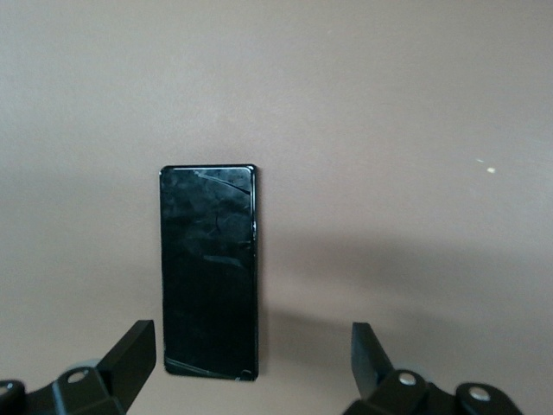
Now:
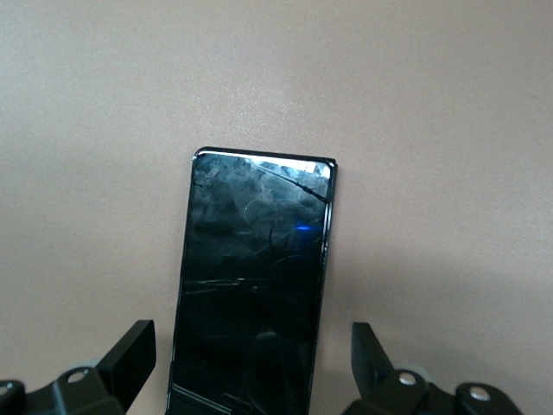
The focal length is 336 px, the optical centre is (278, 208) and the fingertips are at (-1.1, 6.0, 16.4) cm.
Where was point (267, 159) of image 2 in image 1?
[208, 169]
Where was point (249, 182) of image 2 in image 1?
[198, 187]
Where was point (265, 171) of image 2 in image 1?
[208, 178]
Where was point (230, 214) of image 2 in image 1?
[188, 210]
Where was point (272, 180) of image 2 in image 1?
[213, 183]
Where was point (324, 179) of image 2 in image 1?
[247, 178]
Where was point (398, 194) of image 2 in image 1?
[316, 183]
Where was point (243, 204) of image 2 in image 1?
[196, 202]
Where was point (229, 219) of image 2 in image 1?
[188, 213]
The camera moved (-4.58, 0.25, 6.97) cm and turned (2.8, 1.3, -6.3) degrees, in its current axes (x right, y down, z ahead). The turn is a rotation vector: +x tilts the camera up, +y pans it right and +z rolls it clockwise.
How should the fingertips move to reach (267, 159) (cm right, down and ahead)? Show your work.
Same point in image 1: (208, 169)
Lens distortion: small
Without the rotation = (208, 169) rotated by (-2.8, -1.3, 6.3) degrees = (204, 178)
Disparity in x = 204 − 267 = -63 px
Pixels from centre = 204 − 278 = -74 px
Depth = (focal length × move right − pixels from centre × move ahead) ÷ disparity = (336 × (-4.58) − (-74) × 6.97) ÷ (-63) = (-1538.88 − (-515.78)) ÷ (-63) = -1023.1 ÷ (-63) = 16.2 cm
Right of the camera = (x − centre x) × depth ÷ focal length = (267 − 278) × 16.2 ÷ 336 = -0.5 cm
Down from the camera = (y − centre y) × depth ÷ focal length = (159 − 208) × 16.2 ÷ 336 = -2.4 cm
From the fingertips = (right, down, depth) − fingertips = (-0.5, -2.4, 16.2) − (-1.1, 6.0, 16.4) = (0.6, -8.4, -0.2) cm
Is that point where the fingertips would close? no
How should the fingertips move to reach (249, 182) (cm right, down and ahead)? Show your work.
Same point in image 1: (198, 187)
Lens distortion: small
Without the rotation = (198, 187) rotated by (-2.8, -1.3, 6.3) degrees = (192, 194)
Disparity in x = 192 − 249 = -57 px
Pixels from centre = 192 − 278 = -86 px
Depth = (focal length × move right − pixels from centre × move ahead) ÷ disparity = (336 × (-4.58) − (-86) × 6.97) ÷ (-57) = (-1538.88 − (-599.42)) ÷ (-57) = -939.46 ÷ (-57) = 16.5 cm
Right of the camera = (x − centre x) × depth ÷ focal length = (249 − 278) × 16.5 ÷ 336 = -1.4 cm
Down from the camera = (y − centre y) × depth ÷ focal length = (182 − 208) × 16.5 ÷ 336 = -1.3 cm
From the fingertips = (right, down, depth) − fingertips = (-1.4, -1.3, 16.5) − (-1.1, 6.0, 16.4) = (-0.3, -7.3, 0.1) cm
Is that point where the fingertips would close? no
